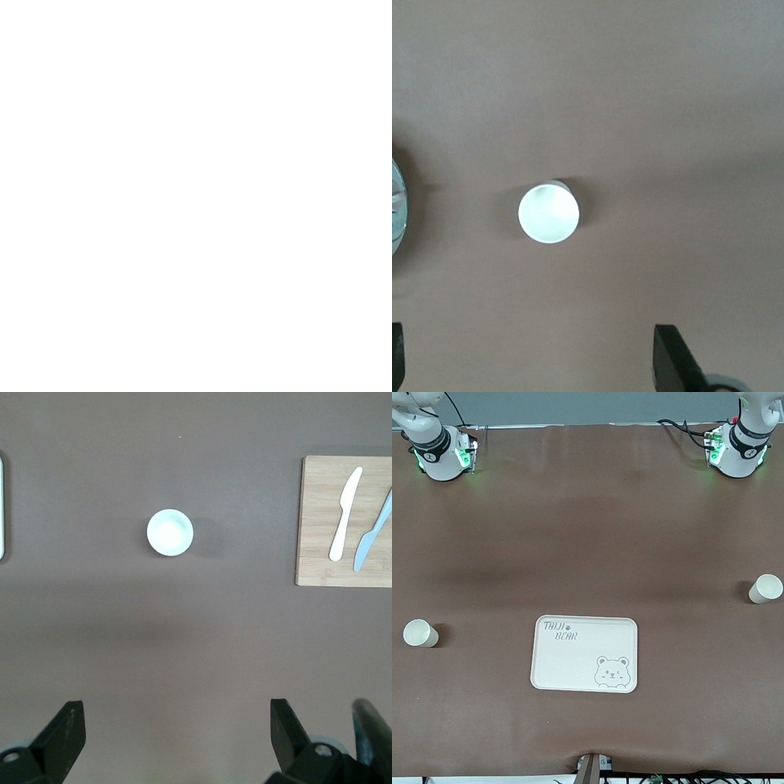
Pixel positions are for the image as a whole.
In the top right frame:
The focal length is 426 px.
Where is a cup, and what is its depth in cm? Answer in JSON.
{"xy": [549, 213], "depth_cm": 54.3}
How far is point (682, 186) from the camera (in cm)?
60.8
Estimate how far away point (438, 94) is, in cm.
59.8
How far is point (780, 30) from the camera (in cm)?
55.8
